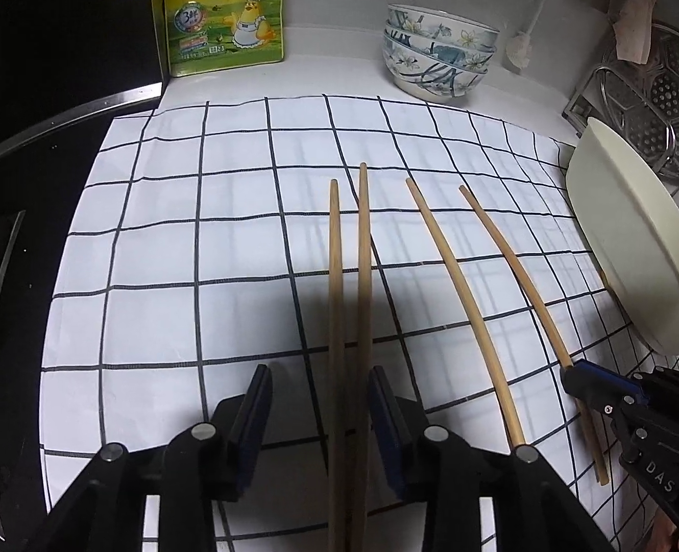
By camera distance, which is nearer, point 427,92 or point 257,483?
point 257,483

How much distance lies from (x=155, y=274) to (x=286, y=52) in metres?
0.31

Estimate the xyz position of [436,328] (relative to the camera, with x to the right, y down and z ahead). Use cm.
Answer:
(5.0, 2.6, 15.3)

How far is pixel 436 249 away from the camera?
179mm

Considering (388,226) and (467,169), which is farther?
(467,169)

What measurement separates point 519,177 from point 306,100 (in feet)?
0.65

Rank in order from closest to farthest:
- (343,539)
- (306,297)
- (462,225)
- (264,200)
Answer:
(343,539) → (306,297) → (264,200) → (462,225)

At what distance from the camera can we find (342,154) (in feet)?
0.67

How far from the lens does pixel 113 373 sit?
0.10 m

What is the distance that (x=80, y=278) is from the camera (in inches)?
4.70

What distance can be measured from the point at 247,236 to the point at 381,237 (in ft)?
0.24

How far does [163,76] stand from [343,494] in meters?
0.36

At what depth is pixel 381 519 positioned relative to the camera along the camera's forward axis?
102 mm

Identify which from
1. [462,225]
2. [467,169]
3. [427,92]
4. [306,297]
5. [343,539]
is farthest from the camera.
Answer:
[427,92]

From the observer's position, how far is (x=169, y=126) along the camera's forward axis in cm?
18.4

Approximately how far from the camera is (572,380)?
14.0cm

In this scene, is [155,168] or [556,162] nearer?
[155,168]

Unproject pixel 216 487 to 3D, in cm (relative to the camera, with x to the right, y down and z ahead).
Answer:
(-2.8, 5.0, 5.7)

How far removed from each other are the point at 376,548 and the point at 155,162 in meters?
0.24

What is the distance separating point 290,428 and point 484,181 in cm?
22.6

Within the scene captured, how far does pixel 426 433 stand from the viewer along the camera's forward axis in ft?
0.24

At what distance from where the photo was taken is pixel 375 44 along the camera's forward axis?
31.0cm

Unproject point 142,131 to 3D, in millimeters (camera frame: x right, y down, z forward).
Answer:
(-139, -108, 175)
